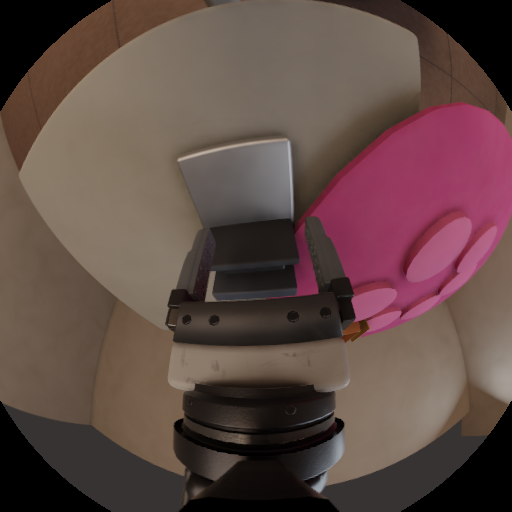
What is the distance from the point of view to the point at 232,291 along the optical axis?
8.64 inches

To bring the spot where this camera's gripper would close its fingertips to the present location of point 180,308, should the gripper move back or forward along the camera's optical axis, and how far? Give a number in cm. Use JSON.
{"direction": "back", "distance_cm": 5.6}

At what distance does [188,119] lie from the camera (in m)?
0.13

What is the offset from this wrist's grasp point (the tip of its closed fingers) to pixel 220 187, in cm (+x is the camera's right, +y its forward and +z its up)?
(-4.0, 5.1, 5.5)

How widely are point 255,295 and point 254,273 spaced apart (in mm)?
30

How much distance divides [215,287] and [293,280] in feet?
0.33

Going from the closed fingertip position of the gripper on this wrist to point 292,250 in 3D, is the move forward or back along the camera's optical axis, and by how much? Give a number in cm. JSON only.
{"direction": "forward", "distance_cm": 4.6}

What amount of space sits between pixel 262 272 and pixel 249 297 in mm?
37

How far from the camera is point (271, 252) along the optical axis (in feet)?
0.58

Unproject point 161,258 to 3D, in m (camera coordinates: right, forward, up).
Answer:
(-0.176, 0.298, -0.005)

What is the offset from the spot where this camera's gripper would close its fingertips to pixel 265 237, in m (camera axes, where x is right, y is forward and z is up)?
(0.009, 0.064, 0.001)

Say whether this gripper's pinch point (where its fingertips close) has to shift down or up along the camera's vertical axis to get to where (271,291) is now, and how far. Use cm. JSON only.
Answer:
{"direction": "down", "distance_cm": 6.2}

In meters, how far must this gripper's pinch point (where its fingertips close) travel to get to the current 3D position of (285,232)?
0.07

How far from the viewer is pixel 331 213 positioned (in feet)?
0.58

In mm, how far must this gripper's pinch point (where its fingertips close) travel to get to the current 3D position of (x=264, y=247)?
55

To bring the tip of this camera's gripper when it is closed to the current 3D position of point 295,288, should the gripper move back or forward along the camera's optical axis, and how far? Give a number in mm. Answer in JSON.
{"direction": "forward", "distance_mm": 81}

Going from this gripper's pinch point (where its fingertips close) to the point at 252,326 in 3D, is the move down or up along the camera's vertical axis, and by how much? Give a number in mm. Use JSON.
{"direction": "down", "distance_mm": 46}

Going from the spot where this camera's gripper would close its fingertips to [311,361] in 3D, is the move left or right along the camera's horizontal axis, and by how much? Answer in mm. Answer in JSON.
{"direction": "right", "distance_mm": 18}

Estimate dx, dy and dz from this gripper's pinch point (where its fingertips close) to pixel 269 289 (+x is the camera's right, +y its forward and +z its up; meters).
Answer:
(0.015, 0.085, -0.060)

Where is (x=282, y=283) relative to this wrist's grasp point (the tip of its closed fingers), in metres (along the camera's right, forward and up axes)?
(0.032, 0.088, -0.053)
